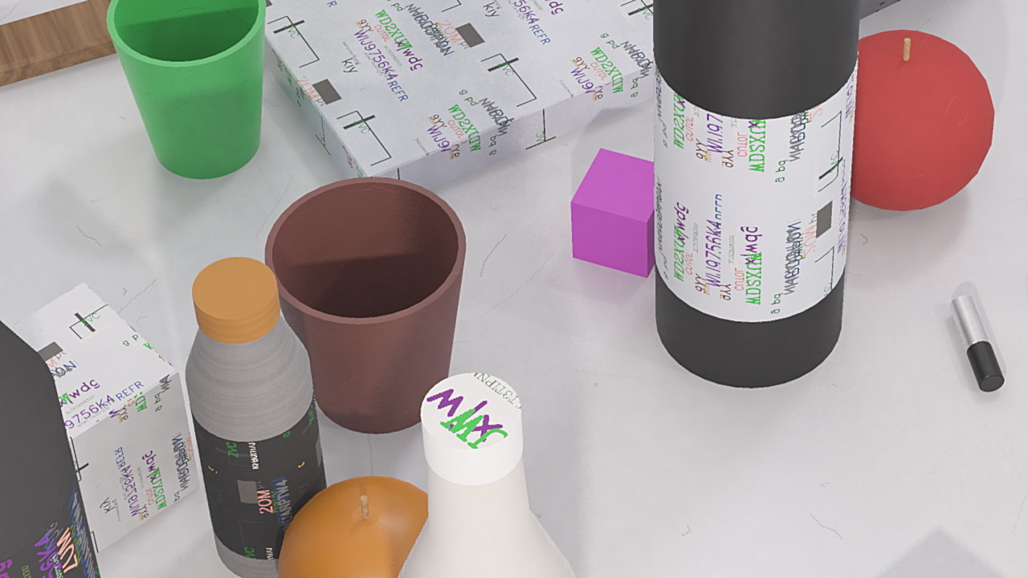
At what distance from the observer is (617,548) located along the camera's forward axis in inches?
45.72

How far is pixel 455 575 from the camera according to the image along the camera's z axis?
3.088 ft

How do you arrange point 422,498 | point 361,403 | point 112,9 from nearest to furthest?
1. point 422,498
2. point 361,403
3. point 112,9

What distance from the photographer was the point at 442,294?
114.8 centimetres

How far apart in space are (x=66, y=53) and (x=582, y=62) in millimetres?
231

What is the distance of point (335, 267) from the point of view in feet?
3.971

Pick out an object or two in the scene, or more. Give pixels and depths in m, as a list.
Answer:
- block [615,213]: 1.235 m
- bottle [250,414]: 1.084 m

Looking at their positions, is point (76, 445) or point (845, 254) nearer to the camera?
point (76, 445)

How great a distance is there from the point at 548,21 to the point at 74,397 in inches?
12.29

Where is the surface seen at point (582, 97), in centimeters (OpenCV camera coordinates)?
(3.0, -8.2, 130.4)

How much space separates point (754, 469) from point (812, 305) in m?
0.068

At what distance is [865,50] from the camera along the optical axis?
4.086 feet

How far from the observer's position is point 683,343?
1211 millimetres

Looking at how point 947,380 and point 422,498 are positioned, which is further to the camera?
point 947,380

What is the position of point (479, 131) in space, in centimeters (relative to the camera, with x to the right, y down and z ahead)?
(-1.5, -6.7, 128.7)

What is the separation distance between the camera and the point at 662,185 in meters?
1.161

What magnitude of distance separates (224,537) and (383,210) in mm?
147

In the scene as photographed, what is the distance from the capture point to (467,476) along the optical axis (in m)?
0.908
